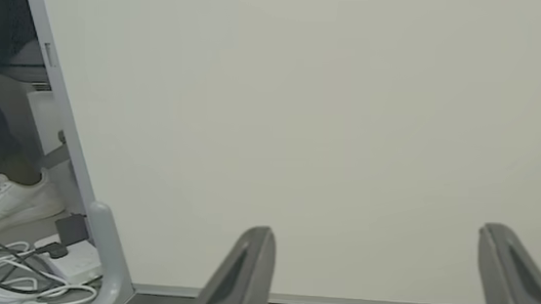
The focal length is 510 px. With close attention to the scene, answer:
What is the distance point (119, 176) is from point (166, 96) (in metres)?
0.174

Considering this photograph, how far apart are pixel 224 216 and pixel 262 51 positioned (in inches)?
11.19

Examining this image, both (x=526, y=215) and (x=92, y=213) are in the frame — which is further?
(x=92, y=213)

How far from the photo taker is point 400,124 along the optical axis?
2.327ft

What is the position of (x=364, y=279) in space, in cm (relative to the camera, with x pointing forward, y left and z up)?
(82.4, -15.3, -21.1)

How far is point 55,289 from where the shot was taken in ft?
3.685

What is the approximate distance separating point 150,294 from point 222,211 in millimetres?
246

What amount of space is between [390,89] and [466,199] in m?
0.201

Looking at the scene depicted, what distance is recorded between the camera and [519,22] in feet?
1.998

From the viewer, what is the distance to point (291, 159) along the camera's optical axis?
78.2 centimetres

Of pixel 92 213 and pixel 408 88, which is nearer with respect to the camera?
pixel 408 88

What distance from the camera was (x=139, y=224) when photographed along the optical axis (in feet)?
3.009

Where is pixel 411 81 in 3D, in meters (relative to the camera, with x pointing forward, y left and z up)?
(0.681, -0.192, 0.097)

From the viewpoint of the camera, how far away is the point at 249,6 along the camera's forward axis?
712 mm

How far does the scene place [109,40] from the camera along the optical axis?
79.9 cm

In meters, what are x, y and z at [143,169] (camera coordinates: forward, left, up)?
(0.869, 0.198, -0.029)

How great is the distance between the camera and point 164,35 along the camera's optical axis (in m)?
0.767

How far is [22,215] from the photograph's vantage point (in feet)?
4.972

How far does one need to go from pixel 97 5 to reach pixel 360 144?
0.424 m

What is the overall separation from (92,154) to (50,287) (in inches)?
15.98
